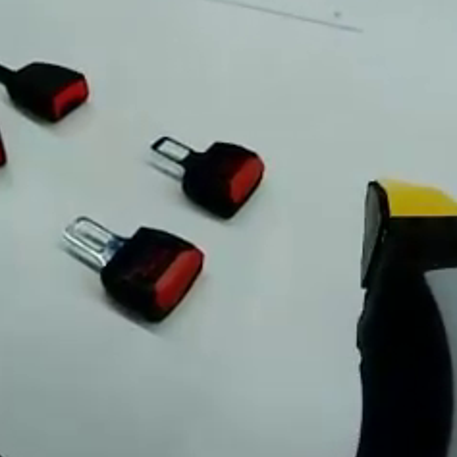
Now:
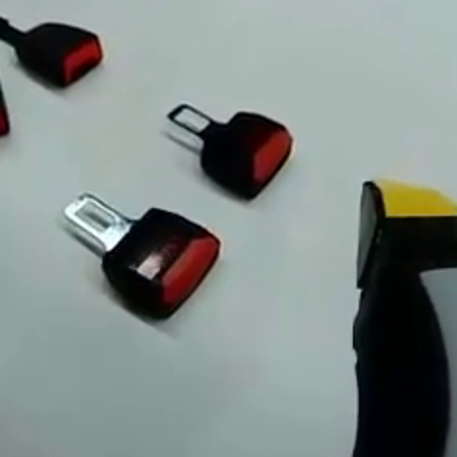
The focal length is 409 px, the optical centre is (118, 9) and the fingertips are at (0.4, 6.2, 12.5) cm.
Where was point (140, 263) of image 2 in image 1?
[134, 274]
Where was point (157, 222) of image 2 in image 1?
[147, 239]
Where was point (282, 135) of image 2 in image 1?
[255, 162]
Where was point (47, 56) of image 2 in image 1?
[37, 94]
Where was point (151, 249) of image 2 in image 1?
[143, 262]
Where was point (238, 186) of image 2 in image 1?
[217, 207]
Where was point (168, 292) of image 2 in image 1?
[160, 298]
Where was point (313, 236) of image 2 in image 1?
[288, 250]
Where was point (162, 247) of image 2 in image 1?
[154, 259]
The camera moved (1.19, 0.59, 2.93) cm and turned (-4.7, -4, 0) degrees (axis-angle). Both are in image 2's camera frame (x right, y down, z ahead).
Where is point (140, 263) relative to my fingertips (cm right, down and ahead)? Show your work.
In image 1: (134, 274)
Lens distortion: too large to triangulate
Depth ≈ 17.2 cm
Right of the camera ≈ 1.1 cm
Down from the camera ≈ 12.5 cm
From the fingertips = (right, down, depth) - fingertips = (1.1, 12.5, 17.2) - (0.4, 6.2, 12.5) = (0.7, 6.3, 4.7) cm
Between the fingers? no
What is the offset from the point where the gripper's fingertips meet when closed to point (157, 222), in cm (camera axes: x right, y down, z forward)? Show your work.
In image 1: (147, 239)
Lens distortion: too large to triangulate
Depth ≈ 19.3 cm
Right of the camera ≈ 2.0 cm
Down from the camera ≈ 11.2 cm
From the fingertips = (right, down, depth) - fingertips = (2.0, 11.2, 19.3) - (0.4, 6.2, 12.5) = (1.6, 5.0, 6.8) cm
Between the fingers? no
